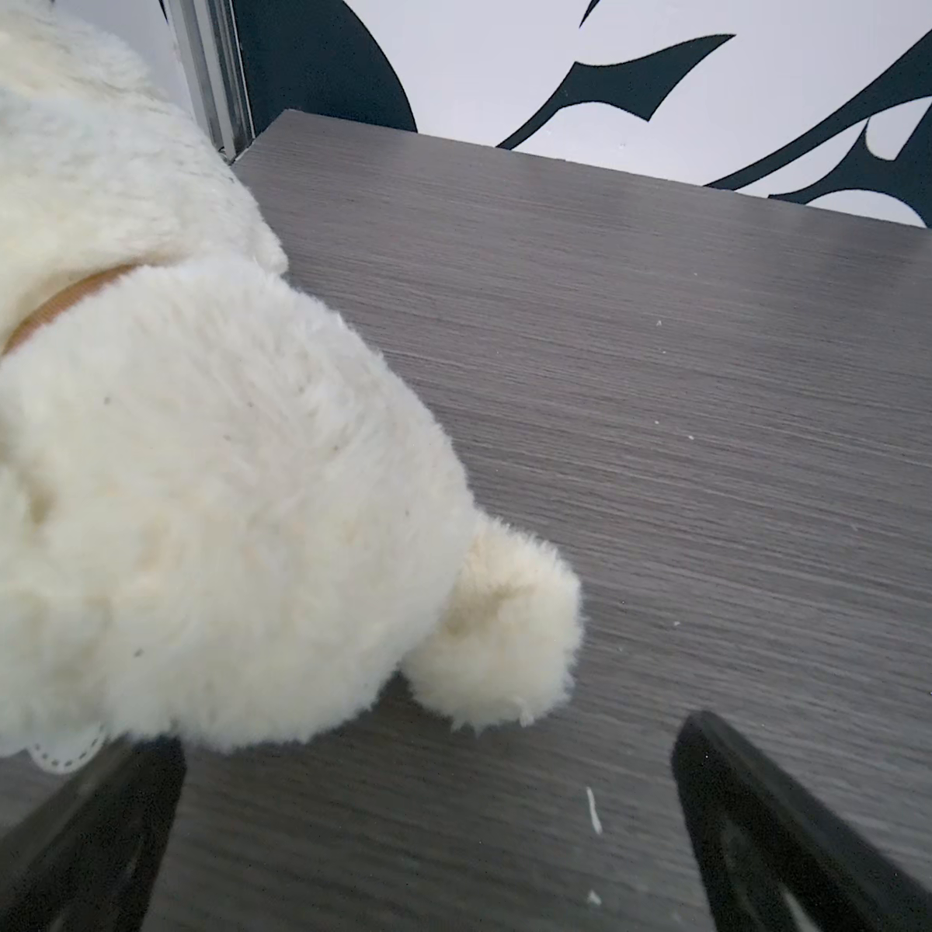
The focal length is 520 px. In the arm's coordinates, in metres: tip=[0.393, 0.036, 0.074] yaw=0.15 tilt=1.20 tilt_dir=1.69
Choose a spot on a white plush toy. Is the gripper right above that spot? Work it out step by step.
White plush toy: at (96, 480)
Going straight down, the gripper lands at: (399, 811)
Gap right in the picture ≈ -0.054 m
Gap up in the picture ≈ 0.026 m
Picture right, in the arm's axes = (cos(yaw), sin(yaw)) = (cos(0.15), sin(0.15)) = (0.989, 0.149)
Picture up, in the arm's axes = (-sin(yaw), cos(yaw)) = (-0.149, 0.989)
Move = gap right * picture right + gap up * picture up = -0.054 * (0.989, 0.149) + 0.026 * (-0.149, 0.989) = (-0.057, 0.018) m
Goal = tip + move = (0.393, 0.036) + (-0.057, 0.018) = (0.336, 0.054) m
Length of the move = sqrt((-0.057)^2 + 0.018^2) = 0.060 m
Lined up (within 0.02 m)? 0.060 >= 0.02, so no
